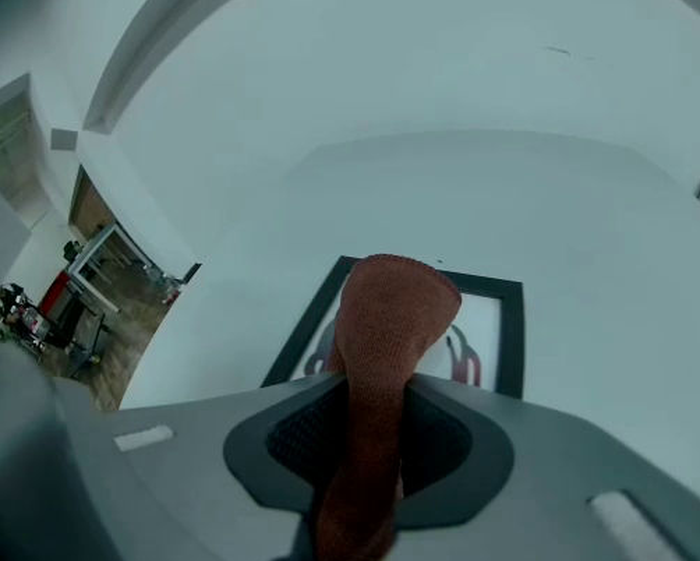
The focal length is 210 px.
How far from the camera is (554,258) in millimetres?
132

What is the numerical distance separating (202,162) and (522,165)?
118.0 cm

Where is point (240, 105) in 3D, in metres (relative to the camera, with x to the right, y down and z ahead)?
(-0.402, -0.599, 0.570)

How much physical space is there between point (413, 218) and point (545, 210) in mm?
155

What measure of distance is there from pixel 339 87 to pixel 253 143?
394 mm

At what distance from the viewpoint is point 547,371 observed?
91mm

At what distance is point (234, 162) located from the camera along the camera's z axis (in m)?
0.759

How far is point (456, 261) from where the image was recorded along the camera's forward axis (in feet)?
0.527

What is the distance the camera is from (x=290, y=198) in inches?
12.98

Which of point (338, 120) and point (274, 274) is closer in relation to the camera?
point (274, 274)

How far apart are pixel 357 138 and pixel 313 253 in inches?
18.40

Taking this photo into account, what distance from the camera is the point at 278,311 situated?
7.19 inches

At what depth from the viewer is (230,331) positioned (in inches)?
7.28

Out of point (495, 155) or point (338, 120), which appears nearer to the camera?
point (495, 155)

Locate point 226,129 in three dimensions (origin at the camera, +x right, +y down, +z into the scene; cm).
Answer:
(-49.4, -57.1, 65.6)

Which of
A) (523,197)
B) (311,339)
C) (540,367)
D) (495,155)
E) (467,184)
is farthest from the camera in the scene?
(495,155)

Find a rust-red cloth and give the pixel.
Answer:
[386, 331]

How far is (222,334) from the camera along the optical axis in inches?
7.33
